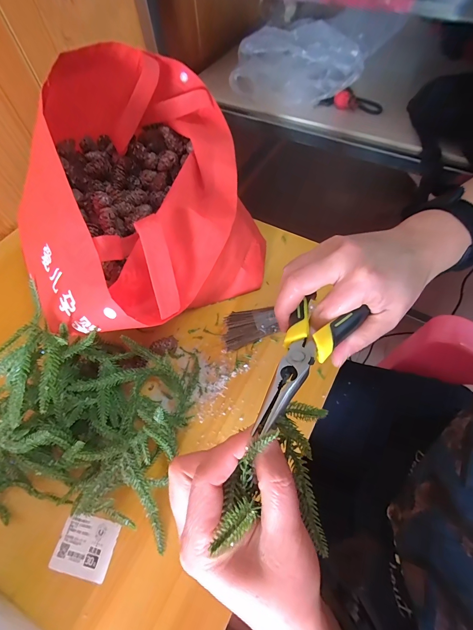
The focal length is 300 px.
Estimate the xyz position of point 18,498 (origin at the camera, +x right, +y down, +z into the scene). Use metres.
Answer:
(-0.243, 0.205, 0.335)

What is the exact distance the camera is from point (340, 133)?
0.577 metres

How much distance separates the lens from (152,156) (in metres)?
0.448

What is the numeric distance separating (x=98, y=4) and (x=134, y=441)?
2.302 feet

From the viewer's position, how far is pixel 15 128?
48.8cm

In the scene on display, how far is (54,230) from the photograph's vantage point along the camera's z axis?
300mm

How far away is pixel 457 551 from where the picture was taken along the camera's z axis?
0.178 meters

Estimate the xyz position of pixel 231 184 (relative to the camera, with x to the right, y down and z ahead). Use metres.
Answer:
(-0.006, -0.161, 0.370)

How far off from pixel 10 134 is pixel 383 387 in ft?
2.341

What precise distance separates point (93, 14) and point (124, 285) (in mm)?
541

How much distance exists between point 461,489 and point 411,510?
0.065m

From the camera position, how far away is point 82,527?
1.023 feet

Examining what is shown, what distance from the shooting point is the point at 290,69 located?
1.937ft

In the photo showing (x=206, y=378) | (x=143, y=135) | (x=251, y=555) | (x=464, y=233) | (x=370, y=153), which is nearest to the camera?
(x=251, y=555)

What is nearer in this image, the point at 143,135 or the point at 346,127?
the point at 143,135

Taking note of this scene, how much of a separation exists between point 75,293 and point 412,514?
346 mm

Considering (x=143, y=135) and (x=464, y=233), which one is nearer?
(x=464, y=233)

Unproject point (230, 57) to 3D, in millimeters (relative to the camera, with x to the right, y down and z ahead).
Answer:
(-18, -789, 919)

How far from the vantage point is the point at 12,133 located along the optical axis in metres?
0.486

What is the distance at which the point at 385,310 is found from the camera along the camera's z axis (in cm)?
21.3

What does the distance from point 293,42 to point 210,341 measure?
59.9 cm

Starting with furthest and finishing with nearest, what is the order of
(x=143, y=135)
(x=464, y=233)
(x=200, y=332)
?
(x=143, y=135) → (x=200, y=332) → (x=464, y=233)

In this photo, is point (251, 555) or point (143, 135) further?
point (143, 135)
